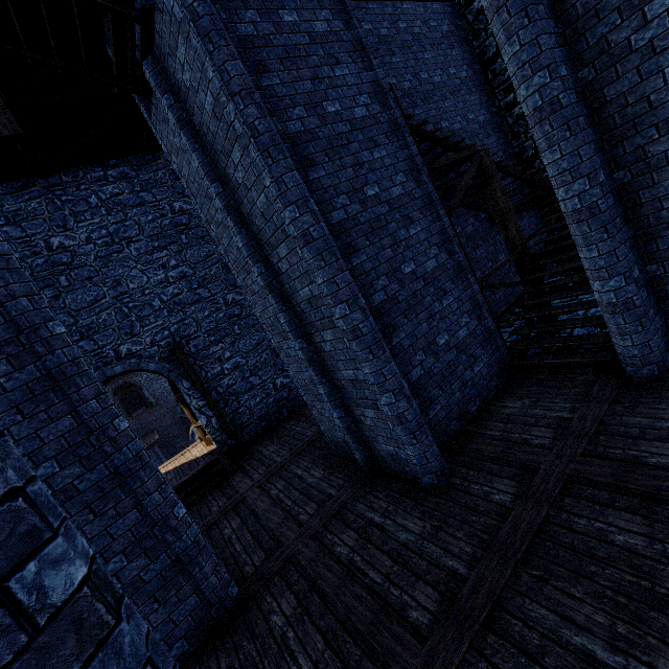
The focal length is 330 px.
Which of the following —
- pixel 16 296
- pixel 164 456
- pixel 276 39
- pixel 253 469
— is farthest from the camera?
pixel 164 456

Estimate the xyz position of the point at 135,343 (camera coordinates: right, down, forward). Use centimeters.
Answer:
(-599, 27, 1006)

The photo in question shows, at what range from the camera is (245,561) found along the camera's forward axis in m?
5.87

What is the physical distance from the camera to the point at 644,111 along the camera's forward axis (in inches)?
174

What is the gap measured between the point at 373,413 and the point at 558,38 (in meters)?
5.91

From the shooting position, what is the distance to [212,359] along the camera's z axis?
36.4 feet

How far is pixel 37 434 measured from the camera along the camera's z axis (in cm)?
406

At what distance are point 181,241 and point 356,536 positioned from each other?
10088 mm

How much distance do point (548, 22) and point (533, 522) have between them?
638cm

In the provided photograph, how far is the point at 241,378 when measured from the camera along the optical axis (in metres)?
11.5

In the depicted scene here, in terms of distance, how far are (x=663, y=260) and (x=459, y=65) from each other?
9.83 metres

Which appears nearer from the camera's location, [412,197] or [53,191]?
[412,197]

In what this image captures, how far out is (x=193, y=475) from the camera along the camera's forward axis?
959 cm

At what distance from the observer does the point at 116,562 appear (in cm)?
430

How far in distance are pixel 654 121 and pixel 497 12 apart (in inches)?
99.4

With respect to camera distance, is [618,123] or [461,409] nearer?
[618,123]

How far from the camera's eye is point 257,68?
16.5 ft

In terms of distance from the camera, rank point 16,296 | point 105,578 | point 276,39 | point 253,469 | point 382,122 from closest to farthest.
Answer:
point 105,578 → point 16,296 → point 276,39 → point 382,122 → point 253,469

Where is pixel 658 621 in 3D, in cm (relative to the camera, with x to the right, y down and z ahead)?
(262, 232, 271)

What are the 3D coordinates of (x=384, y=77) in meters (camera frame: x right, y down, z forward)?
(0.93, -4.82, 6.28)

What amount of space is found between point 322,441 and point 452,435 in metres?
3.75

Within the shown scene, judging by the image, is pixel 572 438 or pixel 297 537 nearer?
pixel 572 438

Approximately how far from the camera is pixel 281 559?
5.43 meters
